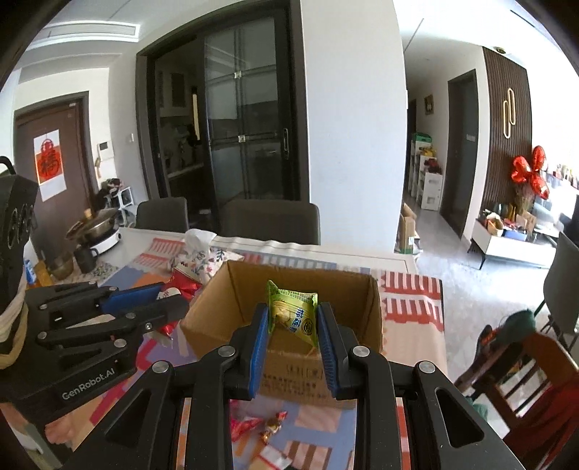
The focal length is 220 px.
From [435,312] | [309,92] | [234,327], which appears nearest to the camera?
[234,327]

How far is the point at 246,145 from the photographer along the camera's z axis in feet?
4.786

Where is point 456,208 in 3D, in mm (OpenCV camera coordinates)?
(2268, -566, 2446)

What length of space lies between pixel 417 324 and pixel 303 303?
0.388 meters

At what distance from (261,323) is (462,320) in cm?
171.4

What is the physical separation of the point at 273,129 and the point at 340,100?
0.501 m

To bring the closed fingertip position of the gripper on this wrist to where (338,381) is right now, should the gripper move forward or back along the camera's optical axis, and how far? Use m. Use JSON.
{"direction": "back", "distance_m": 0.065}

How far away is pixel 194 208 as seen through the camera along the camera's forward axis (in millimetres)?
2486

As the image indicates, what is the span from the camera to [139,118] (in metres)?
1.394

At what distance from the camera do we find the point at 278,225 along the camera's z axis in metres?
0.757

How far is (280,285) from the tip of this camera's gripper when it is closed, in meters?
0.215

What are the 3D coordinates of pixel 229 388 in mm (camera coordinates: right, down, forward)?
(-21, 46, 61)

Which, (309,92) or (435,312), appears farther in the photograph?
(309,92)

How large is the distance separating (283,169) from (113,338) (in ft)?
4.967

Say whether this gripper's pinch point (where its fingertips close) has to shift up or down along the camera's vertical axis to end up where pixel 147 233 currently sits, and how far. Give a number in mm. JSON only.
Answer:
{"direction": "up", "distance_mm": 110}

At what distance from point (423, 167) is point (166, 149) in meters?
3.798

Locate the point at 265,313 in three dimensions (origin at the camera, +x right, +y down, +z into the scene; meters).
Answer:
(-0.013, 0.031, 0.104)

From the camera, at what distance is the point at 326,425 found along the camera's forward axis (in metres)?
0.238

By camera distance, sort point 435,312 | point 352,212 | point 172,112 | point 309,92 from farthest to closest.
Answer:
1. point 172,112
2. point 352,212
3. point 309,92
4. point 435,312

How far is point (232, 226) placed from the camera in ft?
2.612

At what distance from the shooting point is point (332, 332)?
0.286 ft

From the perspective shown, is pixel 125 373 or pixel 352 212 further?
pixel 352 212

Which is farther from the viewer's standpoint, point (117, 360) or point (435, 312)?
point (435, 312)

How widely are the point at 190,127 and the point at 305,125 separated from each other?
2517 mm

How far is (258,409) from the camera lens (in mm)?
266

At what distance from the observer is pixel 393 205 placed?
4.231ft

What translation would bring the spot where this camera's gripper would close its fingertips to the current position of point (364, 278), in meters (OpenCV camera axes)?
(0.100, 0.005, 0.173)
